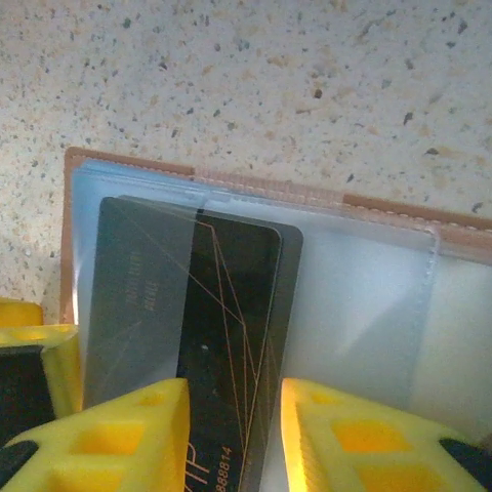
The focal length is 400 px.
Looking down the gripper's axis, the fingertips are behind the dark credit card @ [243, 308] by 15 mm.
